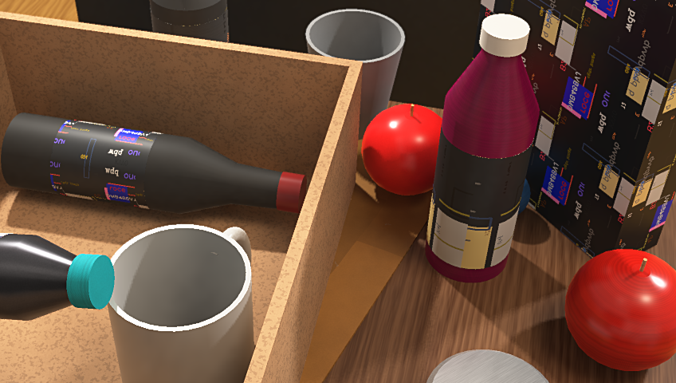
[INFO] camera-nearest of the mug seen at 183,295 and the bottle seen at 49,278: bottle
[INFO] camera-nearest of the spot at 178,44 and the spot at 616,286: spot at 616,286
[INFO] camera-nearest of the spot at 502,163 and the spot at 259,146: spot at 502,163
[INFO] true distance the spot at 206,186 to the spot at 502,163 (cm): 22
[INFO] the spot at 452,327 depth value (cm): 67
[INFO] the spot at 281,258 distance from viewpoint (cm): 71
